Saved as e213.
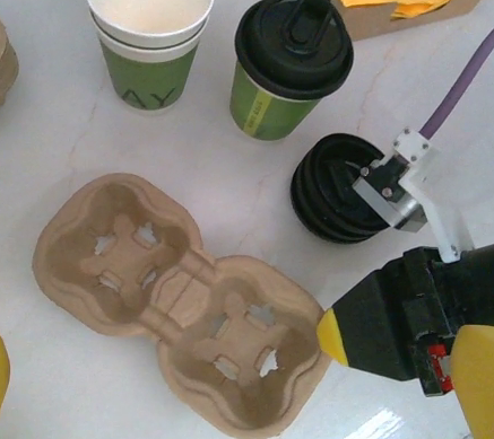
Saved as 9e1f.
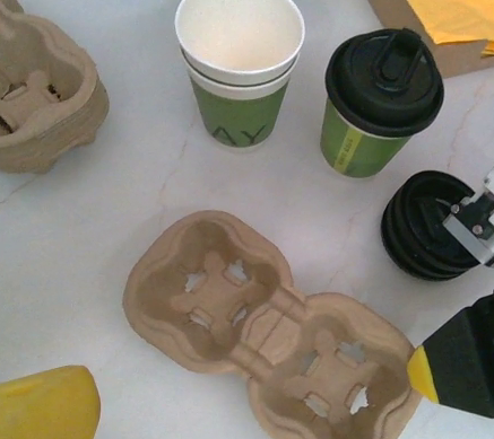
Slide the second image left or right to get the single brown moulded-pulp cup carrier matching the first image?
left
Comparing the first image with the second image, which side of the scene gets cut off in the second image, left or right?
right
